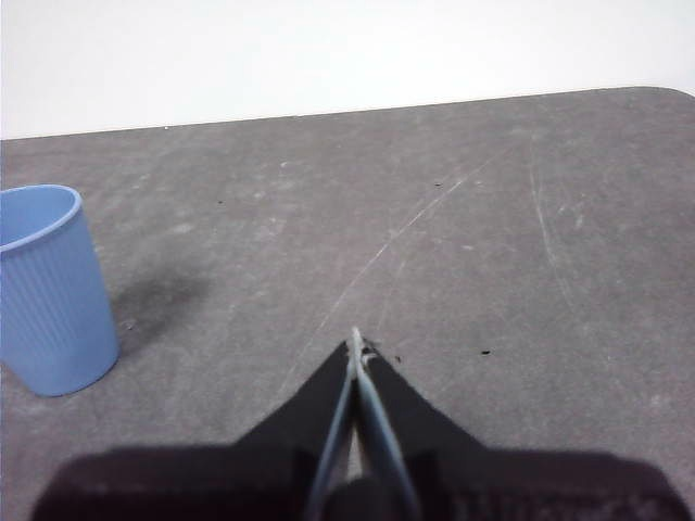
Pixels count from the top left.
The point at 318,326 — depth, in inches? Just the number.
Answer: 12.8
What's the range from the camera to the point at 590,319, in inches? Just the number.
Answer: 12.1
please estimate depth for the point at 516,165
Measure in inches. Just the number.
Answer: 20.0
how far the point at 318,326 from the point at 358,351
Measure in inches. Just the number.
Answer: 8.1
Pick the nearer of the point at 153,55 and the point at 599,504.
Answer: point at 599,504
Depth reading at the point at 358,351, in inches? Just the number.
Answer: 4.8
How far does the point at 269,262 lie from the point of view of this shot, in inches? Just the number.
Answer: 15.6
